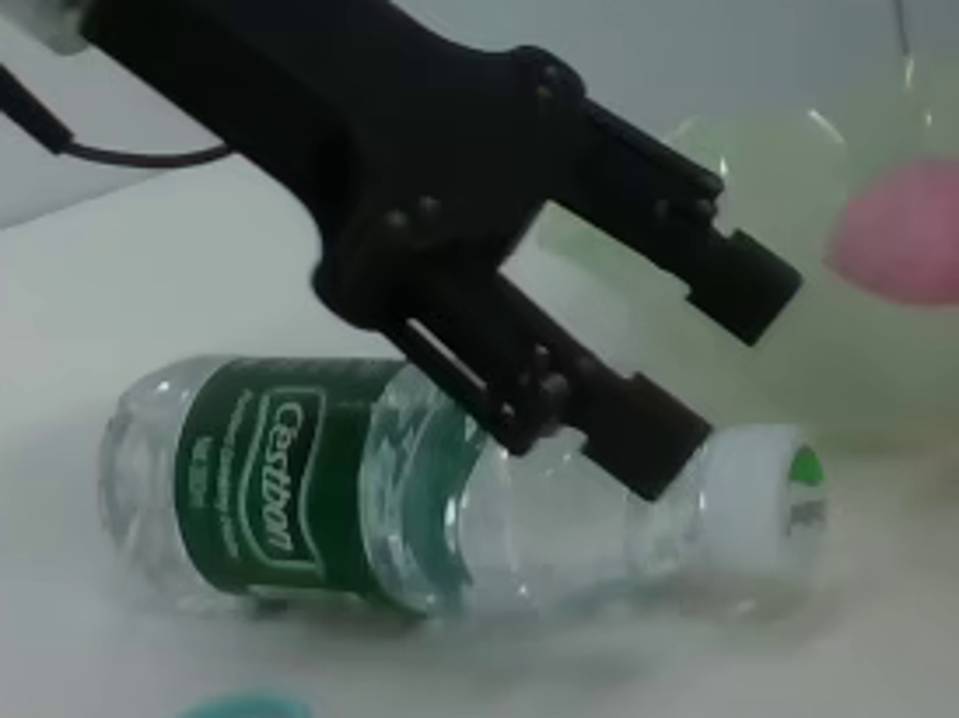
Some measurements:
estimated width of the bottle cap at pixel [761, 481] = 0.028 m
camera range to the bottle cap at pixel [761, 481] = 0.457 m
